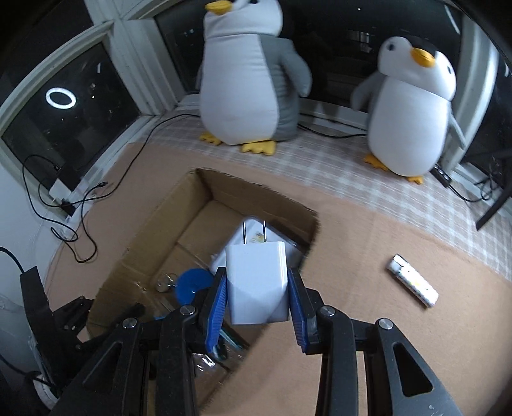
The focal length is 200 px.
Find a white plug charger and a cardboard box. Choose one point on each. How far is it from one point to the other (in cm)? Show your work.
White plug charger: pixel (255, 266), depth ≈ 10.8 cm
Cardboard box: pixel (201, 212), depth ≈ 26.5 cm
Gap in the image plane ≈ 8.4 cm
Depth gap = 26.5 − 10.8 = 15.7 cm
Straight-line distance = √(gap in the image plane² + depth gap²) = √(8.4² + 15.7²) = 17.8 cm
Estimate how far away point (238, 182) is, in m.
0.208
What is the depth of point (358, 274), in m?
0.194
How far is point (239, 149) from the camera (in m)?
0.327
